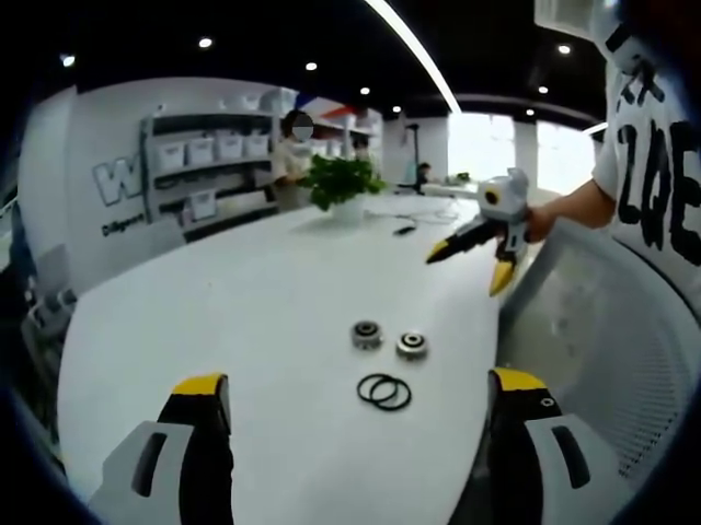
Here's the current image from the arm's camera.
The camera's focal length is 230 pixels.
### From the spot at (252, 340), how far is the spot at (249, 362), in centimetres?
Roughly 4.8 centimetres.

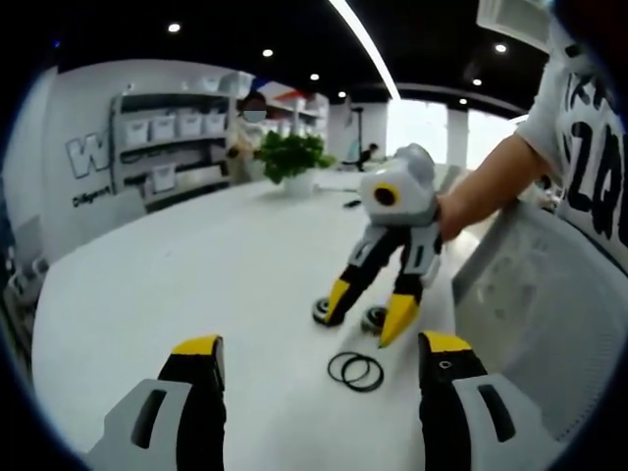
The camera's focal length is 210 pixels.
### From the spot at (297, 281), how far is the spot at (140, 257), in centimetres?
Roughly 43.5 centimetres.

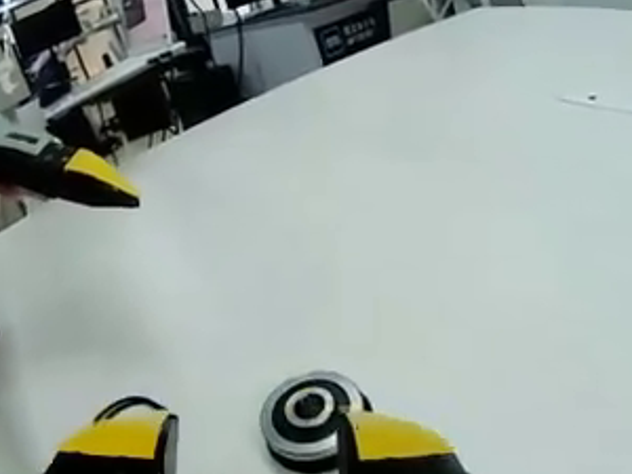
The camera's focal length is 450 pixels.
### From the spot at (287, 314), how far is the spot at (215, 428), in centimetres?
Roughly 7.9 centimetres.

